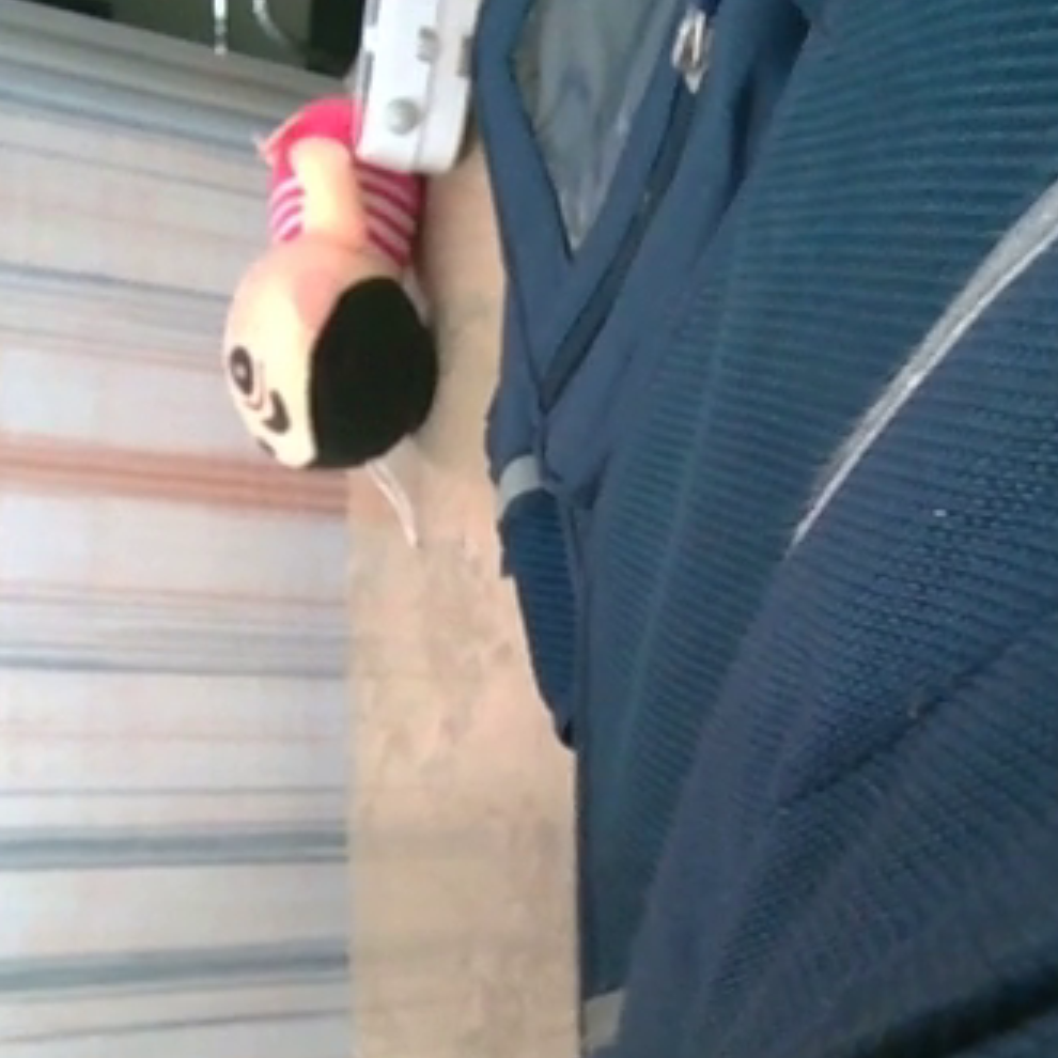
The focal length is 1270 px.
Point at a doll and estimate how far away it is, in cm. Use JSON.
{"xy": [328, 341], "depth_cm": 54.9}
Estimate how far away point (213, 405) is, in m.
0.78
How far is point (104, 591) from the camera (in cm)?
74.2
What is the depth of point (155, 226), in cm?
77.1
